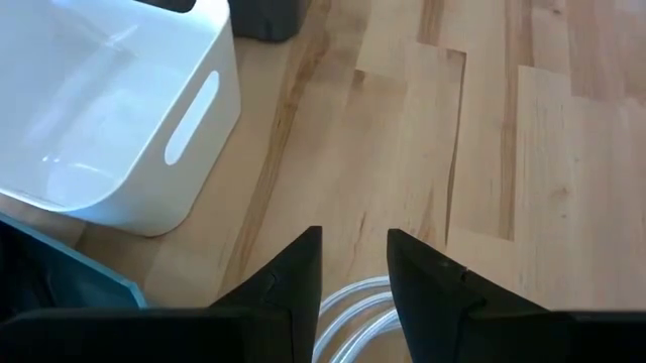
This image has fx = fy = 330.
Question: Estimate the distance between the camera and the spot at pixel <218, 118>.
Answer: 21 cm

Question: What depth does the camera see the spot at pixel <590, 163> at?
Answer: 24 cm

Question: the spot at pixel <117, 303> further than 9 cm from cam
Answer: Yep

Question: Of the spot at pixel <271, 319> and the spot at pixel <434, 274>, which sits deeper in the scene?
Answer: The spot at pixel <434, 274>

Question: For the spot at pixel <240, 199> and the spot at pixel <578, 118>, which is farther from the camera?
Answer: The spot at pixel <578, 118>

